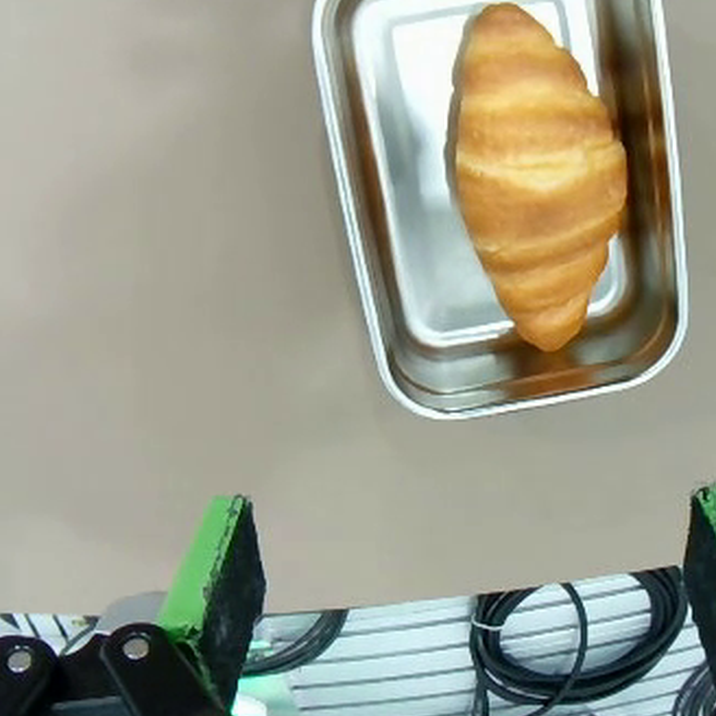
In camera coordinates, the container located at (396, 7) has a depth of 31.5 cm.
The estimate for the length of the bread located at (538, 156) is 13.6 cm.
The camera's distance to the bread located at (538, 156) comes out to 29.3 cm.
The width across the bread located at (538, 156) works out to 6.6 cm.
